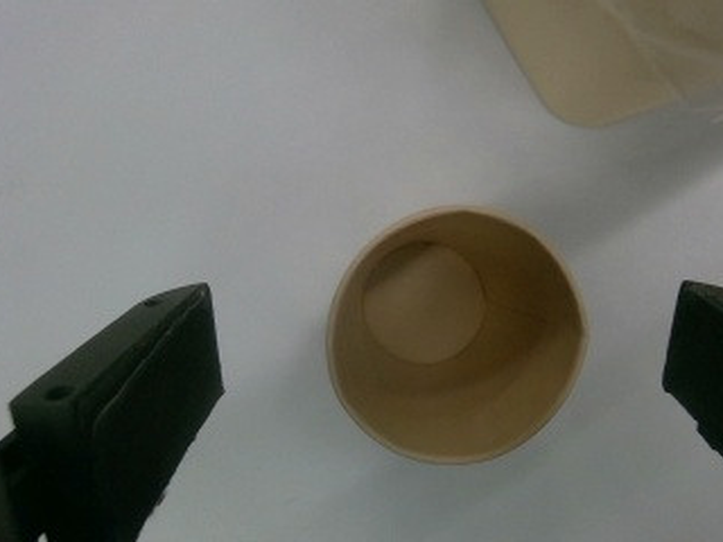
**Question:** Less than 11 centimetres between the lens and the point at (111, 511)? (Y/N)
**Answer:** Y

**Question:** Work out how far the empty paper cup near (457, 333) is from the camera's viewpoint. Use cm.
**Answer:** 20.9

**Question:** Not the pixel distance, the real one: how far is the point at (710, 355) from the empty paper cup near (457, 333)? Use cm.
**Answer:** 13.2

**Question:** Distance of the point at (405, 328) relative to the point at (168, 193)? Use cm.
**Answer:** 11.5

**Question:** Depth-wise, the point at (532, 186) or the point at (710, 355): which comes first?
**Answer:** point at (710, 355)

